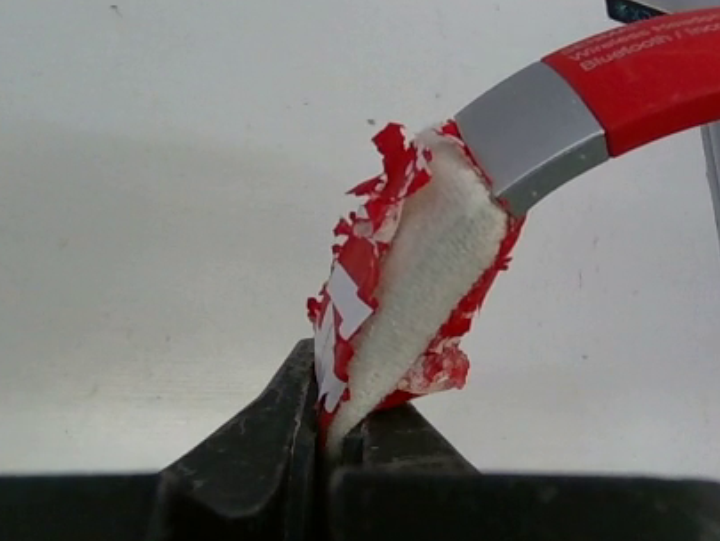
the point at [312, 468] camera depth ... 10.1 cm
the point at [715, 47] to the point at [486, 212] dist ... 3.4 cm
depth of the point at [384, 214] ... 8.9 cm
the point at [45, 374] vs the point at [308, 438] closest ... The point at [308, 438]
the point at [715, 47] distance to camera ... 8.4 cm
